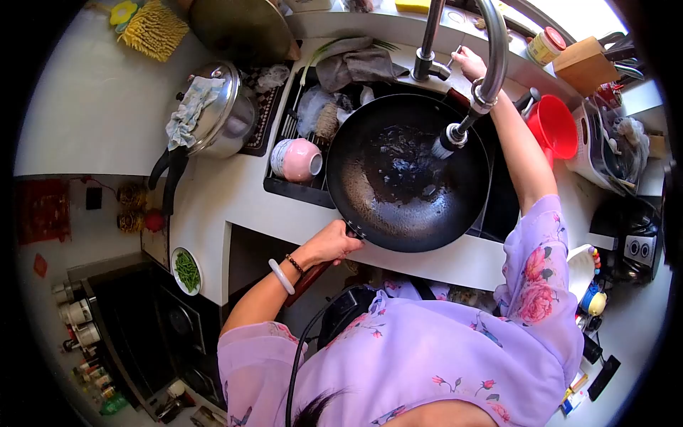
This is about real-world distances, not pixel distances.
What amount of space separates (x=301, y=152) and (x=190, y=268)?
1.877ft

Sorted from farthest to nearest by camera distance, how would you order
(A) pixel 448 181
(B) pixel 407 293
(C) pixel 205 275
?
(C) pixel 205 275
(B) pixel 407 293
(A) pixel 448 181

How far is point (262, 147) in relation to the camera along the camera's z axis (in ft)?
1.85

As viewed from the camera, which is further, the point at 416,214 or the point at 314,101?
the point at 314,101

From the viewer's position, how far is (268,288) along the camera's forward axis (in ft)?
1.07

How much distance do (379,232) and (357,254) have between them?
0.10m

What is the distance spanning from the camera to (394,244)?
0.44 metres

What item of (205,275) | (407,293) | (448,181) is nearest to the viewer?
(448,181)

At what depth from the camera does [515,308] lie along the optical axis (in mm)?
191

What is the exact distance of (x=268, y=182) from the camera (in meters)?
0.57

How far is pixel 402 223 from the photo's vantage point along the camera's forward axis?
496 mm

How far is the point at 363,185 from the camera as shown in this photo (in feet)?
1.71

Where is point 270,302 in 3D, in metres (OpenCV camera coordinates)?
(-0.125, 0.141, 0.323)

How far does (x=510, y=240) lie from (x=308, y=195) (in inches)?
17.92

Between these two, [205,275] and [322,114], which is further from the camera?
[205,275]

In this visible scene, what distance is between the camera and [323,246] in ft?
1.23

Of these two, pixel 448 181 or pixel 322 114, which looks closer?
pixel 448 181

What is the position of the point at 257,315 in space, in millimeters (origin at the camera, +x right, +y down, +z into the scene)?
(-144, 162, 308)

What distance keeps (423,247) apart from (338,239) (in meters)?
0.18

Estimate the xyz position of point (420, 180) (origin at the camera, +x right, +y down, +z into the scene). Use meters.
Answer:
(0.178, -0.087, 0.507)

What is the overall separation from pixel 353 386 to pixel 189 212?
30.06 inches

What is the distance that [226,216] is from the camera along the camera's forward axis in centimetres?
61.9

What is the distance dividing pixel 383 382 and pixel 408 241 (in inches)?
12.68
